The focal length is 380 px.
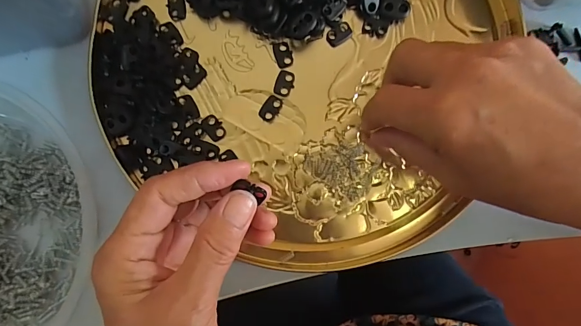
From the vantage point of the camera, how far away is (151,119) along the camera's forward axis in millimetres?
256

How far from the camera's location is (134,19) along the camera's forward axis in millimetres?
273

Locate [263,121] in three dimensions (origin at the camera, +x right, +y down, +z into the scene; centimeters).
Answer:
(-1.9, -3.0, 27.2)

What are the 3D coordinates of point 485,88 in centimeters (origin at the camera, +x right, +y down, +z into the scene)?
(8.8, -3.4, 17.2)

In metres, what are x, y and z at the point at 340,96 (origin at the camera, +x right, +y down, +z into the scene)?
(0.036, -0.048, 0.275)

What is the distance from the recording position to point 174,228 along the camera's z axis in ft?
0.681

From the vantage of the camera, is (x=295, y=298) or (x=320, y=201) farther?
(x=295, y=298)

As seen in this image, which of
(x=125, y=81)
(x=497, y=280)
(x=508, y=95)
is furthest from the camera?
(x=497, y=280)

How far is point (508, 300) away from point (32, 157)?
1012mm

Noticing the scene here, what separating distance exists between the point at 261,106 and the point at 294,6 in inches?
2.90

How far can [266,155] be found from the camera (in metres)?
0.270

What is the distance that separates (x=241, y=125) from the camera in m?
0.272

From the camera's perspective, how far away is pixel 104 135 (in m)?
0.257

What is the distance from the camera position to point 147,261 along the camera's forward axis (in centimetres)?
18.4

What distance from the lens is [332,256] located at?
0.268 meters

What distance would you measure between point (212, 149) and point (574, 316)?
0.936 metres

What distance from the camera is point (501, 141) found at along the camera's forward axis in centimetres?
17.1

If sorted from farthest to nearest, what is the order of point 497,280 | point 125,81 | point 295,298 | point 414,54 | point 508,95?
point 497,280
point 295,298
point 125,81
point 414,54
point 508,95

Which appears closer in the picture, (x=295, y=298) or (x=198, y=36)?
(x=198, y=36)

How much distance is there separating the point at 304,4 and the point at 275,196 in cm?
13.8

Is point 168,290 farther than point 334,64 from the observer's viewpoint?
No

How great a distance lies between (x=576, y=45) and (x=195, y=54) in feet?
0.915

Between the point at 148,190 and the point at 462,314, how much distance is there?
0.347 metres
